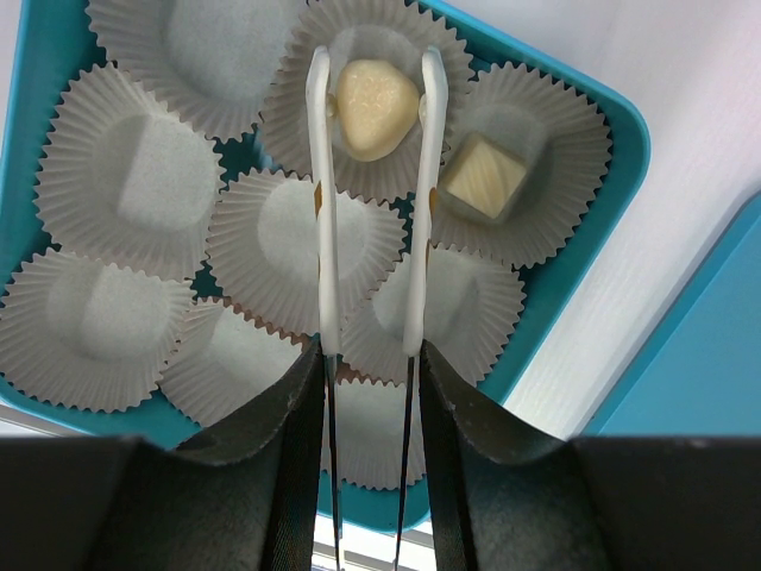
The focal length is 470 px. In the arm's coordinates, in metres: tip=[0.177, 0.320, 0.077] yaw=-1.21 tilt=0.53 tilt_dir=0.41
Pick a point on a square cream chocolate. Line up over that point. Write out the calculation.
Square cream chocolate: pixel (483, 176)
Where the gripper would land: (376, 297)
Gap right in the picture ≈ 0.042 m
Gap up in the picture ≈ 0.049 m
Picture right, in the arm's axes = (cos(yaw), sin(yaw)) = (cos(-1.21), sin(-1.21)) = (0.353, -0.936)
Picture up, in the arm's axes = (-sin(yaw), cos(yaw)) = (0.936, 0.353)
Move = gap right · picture right + gap up · picture up = 0.042 · (0.353, -0.936) + 0.049 · (0.936, 0.353) = (0.061, -0.022) m
New position = tip + move = (0.177, 0.320) + (0.061, -0.022) = (0.238, 0.298) m
Distance to move = √(0.061² + (-0.022)²) = 0.065 m
Lined up before the move (within 0.02 m)? 0.065 ≥ 0.02, so no
